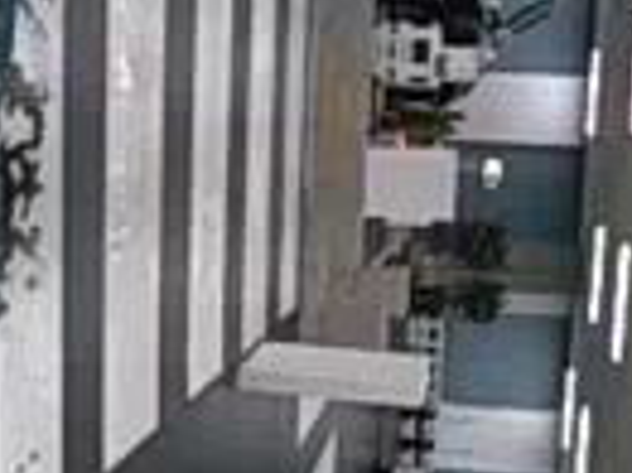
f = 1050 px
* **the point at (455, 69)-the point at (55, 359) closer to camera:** The point at (55, 359).
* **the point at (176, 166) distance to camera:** 382 centimeters.
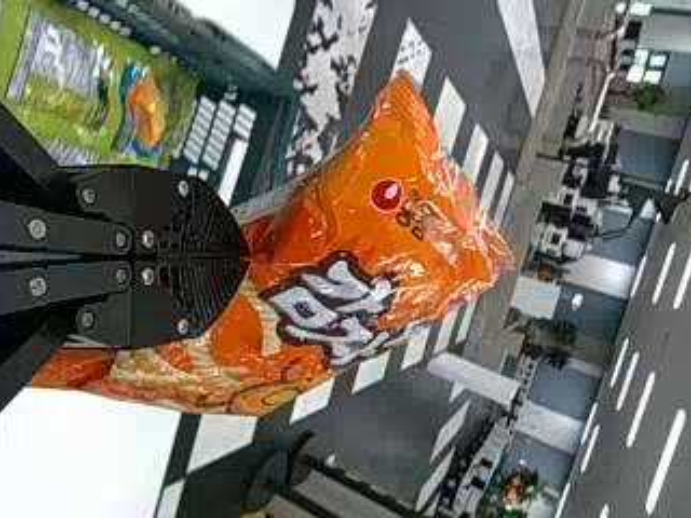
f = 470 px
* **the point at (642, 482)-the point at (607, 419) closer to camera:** The point at (642, 482).
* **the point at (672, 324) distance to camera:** 693 centimeters.
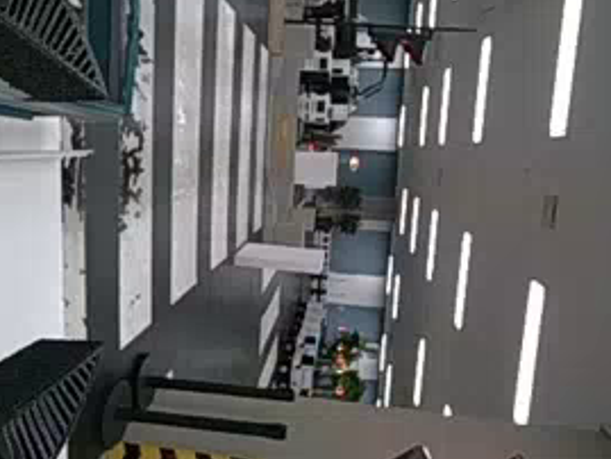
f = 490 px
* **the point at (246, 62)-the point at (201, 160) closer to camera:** The point at (201, 160).
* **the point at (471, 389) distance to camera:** 575 centimeters.
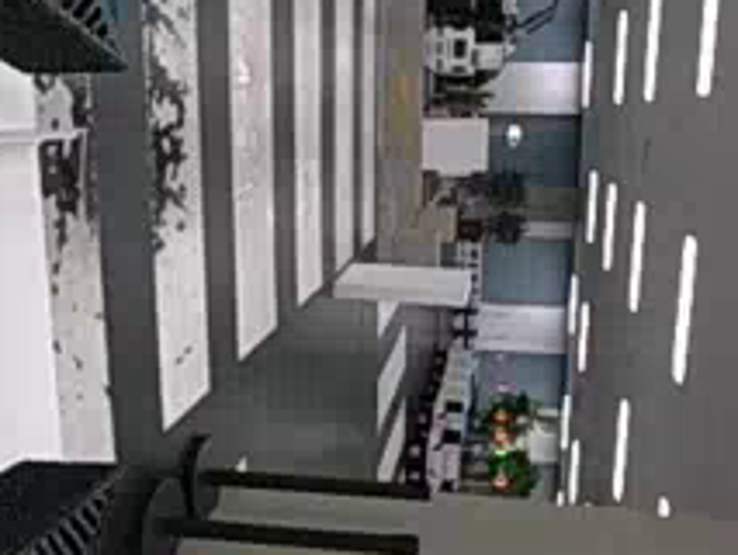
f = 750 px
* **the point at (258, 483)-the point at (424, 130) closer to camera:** The point at (258, 483).
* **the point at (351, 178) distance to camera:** 543 centimeters.
